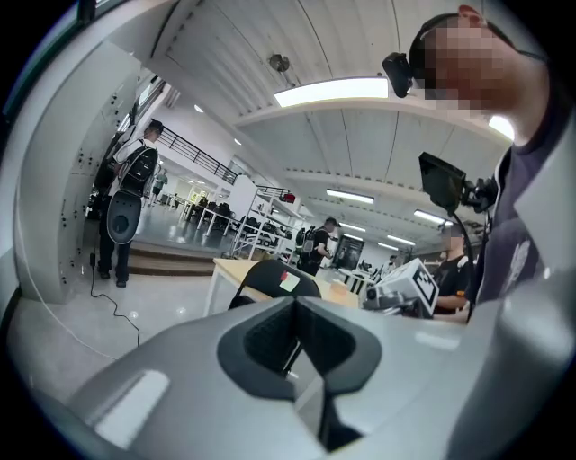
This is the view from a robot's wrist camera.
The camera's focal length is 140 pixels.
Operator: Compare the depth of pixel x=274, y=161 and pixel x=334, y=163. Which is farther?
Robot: Pixel x=274, y=161
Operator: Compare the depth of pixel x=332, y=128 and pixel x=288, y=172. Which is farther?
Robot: Pixel x=288, y=172
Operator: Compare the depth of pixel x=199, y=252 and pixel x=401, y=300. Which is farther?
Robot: Pixel x=199, y=252
